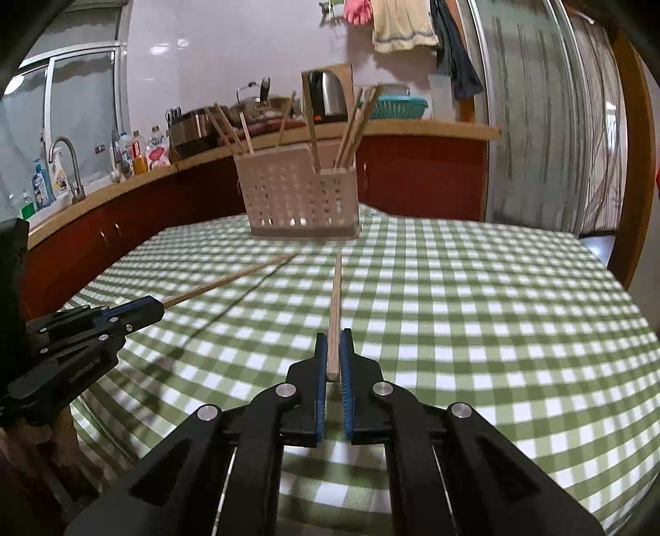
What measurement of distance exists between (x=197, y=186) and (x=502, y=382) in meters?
1.067

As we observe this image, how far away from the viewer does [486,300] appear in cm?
22.0

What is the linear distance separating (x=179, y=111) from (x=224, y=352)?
1.430 meters

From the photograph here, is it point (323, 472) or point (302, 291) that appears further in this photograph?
point (302, 291)

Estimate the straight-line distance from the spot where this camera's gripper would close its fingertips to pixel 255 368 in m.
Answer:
0.088

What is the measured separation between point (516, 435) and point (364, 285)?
0.204 meters

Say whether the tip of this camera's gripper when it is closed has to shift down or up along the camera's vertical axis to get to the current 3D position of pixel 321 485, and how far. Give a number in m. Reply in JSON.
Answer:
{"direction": "down", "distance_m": 0.077}

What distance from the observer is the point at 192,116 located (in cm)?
81.9

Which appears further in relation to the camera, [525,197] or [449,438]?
[525,197]

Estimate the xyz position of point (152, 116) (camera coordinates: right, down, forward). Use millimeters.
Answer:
(-1132, -1023, 1044)

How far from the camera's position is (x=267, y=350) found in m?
0.199

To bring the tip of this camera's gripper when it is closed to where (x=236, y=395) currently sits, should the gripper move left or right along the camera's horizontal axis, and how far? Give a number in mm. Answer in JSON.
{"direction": "left", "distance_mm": 70}

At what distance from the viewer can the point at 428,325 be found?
205 mm

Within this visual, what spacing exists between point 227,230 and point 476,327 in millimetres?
473

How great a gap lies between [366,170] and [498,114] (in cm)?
109.9

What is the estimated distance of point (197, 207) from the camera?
3.007 ft

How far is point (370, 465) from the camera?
11.3 centimetres

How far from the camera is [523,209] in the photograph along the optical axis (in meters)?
1.188

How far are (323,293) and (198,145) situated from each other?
104.2 cm

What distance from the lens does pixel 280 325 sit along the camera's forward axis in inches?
8.93

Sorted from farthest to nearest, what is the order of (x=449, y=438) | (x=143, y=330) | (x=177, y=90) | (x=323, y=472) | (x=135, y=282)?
(x=177, y=90) → (x=135, y=282) → (x=143, y=330) → (x=323, y=472) → (x=449, y=438)

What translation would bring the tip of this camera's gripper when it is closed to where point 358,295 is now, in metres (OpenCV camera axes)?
(0.026, -0.019, 0.125)

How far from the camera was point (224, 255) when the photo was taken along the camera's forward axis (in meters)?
0.383

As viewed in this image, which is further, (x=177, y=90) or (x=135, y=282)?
(x=177, y=90)

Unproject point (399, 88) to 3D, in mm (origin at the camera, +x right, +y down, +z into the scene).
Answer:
(268, -749, 767)

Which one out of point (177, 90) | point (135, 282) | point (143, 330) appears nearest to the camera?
point (143, 330)

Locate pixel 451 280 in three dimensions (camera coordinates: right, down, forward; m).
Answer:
(0.131, 0.003, 0.256)
